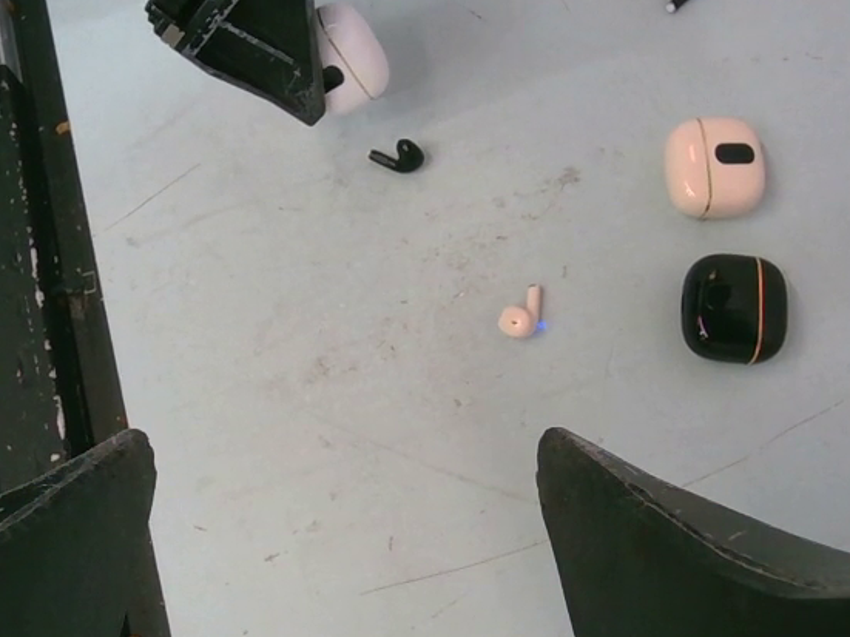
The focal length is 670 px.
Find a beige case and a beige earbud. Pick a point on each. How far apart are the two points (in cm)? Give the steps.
Beige case: pixel (713, 168), depth ~ 32.5 cm
Beige earbud: pixel (519, 323), depth ~ 32.6 cm
Difference in the image plane ~ 12.3 cm
Depth difference = 32.6 - 32.5 = 0.1 cm
Distance = sqrt(difference in the image plane**2 + depth difference**2) = sqrt(12.3**2 + 0.1**2) = 12.3 cm
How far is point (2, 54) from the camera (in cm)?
43.3
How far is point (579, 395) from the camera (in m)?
0.324
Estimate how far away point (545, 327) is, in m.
0.336
